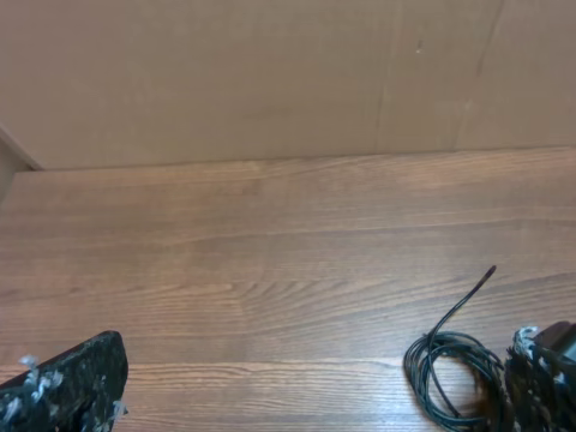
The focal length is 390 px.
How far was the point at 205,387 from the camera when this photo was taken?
56.9 centimetres

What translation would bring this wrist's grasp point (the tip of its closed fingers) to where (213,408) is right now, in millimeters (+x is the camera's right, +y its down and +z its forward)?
(-111, 235, 457)

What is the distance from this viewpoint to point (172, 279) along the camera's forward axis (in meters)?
0.666

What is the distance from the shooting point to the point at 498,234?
626 mm

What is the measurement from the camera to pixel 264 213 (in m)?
0.710

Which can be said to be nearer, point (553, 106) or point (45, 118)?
point (553, 106)

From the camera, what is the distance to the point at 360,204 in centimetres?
69.3

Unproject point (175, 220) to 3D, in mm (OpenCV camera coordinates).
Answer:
(-202, 8, 728)

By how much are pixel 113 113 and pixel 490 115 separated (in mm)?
653

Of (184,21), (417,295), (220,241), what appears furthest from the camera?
(220,241)

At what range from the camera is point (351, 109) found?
0.658m

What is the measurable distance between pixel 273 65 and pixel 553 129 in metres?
0.514

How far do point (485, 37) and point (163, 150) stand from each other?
1.917ft

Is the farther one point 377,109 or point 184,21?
point 377,109

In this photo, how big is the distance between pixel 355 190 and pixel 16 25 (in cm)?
56.2

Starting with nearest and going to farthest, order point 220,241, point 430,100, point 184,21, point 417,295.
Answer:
point 184,21, point 417,295, point 430,100, point 220,241

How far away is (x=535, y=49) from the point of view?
1.767 feet

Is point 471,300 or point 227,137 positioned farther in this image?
point 227,137

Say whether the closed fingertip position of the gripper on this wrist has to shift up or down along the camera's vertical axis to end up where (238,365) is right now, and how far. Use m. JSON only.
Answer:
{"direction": "down", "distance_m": 0.185}

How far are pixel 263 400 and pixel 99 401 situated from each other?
0.507 meters

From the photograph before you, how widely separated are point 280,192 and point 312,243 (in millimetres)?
123

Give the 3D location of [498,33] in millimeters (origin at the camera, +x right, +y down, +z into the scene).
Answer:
(296, -258, 522)

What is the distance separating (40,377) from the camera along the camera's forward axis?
0.073 metres

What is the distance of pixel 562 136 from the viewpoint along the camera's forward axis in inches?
26.69

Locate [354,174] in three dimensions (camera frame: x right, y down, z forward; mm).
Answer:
(127, -78, 729)

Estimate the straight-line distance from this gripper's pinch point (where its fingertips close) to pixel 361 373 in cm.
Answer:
49.9

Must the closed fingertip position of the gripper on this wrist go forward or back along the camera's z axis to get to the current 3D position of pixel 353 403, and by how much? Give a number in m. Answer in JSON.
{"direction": "forward", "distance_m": 0.433}
